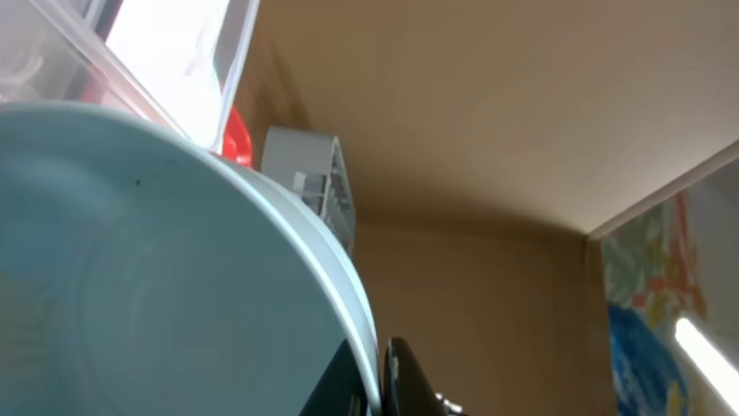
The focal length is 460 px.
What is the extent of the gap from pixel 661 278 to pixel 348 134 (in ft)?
5.91

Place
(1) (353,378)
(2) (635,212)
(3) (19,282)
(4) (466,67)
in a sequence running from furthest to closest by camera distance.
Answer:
(2) (635,212) → (4) (466,67) → (3) (19,282) → (1) (353,378)

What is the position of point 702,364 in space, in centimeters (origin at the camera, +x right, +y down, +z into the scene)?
(133.3, 62.4, 181.9)

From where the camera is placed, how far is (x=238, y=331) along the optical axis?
12.8 centimetres

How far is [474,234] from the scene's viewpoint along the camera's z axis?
1.25 meters

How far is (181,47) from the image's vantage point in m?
0.26

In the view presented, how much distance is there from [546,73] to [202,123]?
52.8 centimetres

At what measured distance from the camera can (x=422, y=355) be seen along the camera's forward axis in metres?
1.17

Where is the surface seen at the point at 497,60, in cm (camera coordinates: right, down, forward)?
(17.5, -20.1, 62.0)

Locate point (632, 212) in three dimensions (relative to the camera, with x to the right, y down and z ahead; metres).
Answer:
(0.583, 0.011, 1.007)

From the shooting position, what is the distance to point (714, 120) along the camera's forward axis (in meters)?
0.68

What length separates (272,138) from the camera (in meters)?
0.67

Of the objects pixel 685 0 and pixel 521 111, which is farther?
pixel 521 111

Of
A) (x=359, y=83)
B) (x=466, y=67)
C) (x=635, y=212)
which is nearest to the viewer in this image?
(x=466, y=67)

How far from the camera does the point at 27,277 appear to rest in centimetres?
12.0

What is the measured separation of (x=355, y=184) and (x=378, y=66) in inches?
17.19

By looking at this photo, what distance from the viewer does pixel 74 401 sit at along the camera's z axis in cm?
12.7

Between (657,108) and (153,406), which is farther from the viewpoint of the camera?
(657,108)

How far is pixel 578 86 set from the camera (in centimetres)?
64.4

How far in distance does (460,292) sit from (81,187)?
116.3 centimetres

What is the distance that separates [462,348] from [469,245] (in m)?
0.27

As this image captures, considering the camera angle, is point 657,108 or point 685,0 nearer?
point 685,0

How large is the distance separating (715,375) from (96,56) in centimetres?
230.3
